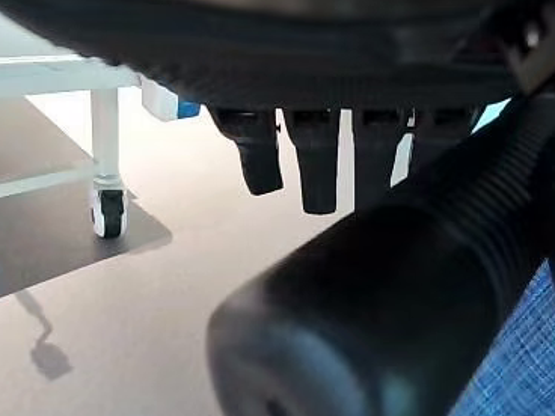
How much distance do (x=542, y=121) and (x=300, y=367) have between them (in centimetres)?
5.7

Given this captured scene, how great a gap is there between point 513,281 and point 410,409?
2.5cm

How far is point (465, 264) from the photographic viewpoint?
0.195 ft

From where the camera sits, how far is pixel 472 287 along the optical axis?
5.8cm

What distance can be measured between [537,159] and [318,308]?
0.130ft

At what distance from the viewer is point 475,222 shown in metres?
0.064

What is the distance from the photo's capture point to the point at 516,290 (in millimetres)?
62

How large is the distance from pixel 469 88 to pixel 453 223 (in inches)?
0.95

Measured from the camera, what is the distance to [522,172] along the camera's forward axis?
67mm

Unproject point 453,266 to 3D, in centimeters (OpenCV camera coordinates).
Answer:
(2.4, 0.8, 5.9)

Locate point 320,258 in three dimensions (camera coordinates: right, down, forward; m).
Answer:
(0.006, 0.007, 0.062)

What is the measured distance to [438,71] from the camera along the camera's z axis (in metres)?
0.064

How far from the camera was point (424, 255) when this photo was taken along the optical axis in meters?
0.059

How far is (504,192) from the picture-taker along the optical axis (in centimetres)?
6.5

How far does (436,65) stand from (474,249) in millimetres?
25

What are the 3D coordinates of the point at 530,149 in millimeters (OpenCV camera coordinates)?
(40, -10, 70)

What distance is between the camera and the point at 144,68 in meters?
0.076
